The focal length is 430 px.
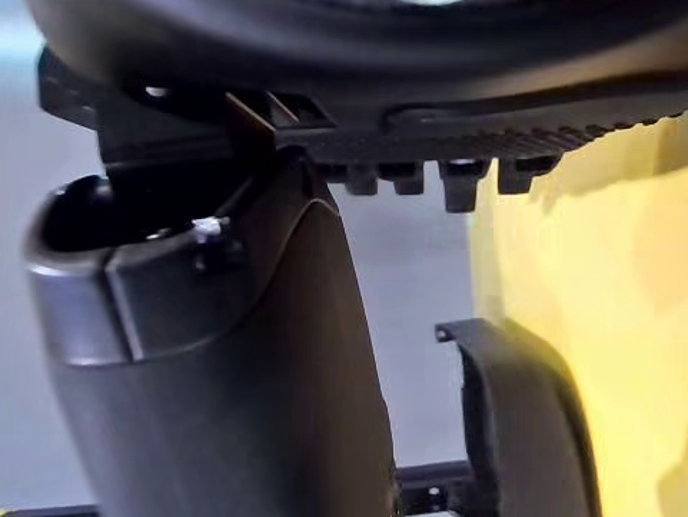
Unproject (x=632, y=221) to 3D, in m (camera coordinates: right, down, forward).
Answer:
(0.092, -0.012, 0.130)

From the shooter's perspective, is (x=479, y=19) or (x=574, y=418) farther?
(x=574, y=418)

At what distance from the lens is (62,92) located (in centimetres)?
7.0

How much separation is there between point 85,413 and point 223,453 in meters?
0.019

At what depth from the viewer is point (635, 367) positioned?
13.6 cm

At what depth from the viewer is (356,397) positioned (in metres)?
0.085

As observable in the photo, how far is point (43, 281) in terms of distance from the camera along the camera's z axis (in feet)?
0.179

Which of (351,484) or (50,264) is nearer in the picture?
(50,264)

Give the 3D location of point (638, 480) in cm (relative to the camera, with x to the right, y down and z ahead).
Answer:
(9.8, 7.4, 13.9)

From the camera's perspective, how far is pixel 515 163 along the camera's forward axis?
94mm

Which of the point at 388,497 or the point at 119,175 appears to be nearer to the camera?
the point at 119,175

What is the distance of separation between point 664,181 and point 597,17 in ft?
0.295

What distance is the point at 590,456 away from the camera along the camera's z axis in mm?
178

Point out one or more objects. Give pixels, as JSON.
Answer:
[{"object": "housing", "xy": [528, 441]}]

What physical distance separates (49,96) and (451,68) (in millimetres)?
63

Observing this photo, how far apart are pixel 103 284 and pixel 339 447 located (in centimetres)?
4.5

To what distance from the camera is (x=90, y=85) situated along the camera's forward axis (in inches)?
2.59

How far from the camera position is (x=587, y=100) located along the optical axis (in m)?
0.059
